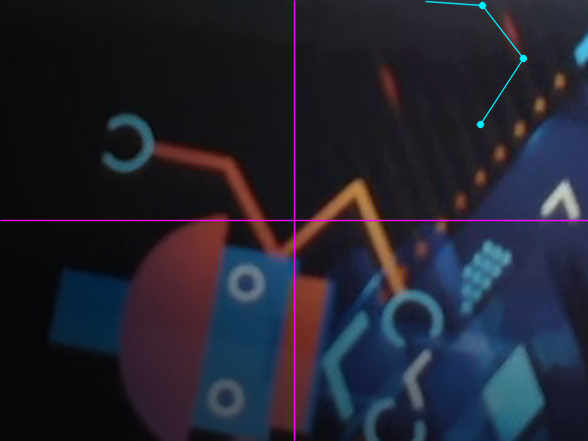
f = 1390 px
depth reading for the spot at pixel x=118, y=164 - 15.7 cm
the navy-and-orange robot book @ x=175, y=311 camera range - 15.5 cm
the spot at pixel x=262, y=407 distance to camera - 15.3 cm
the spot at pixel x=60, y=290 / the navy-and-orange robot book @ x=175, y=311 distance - 1.4 cm
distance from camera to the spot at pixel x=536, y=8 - 15.1 cm
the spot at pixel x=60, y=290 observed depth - 15.7 cm
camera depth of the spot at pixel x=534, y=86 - 15.1 cm
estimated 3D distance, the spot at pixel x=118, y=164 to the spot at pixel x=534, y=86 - 4.7 cm
